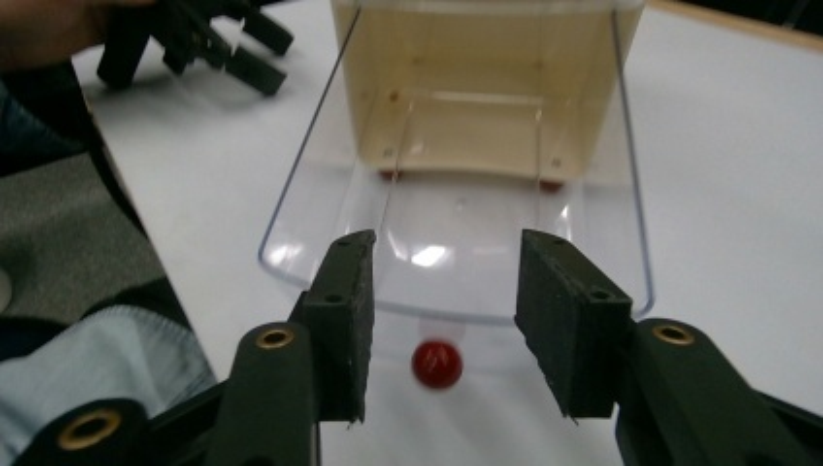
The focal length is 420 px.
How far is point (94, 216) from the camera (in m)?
1.13
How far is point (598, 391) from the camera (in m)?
0.07
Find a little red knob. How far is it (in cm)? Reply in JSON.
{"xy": [435, 360], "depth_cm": 14.4}
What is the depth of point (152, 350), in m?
0.28
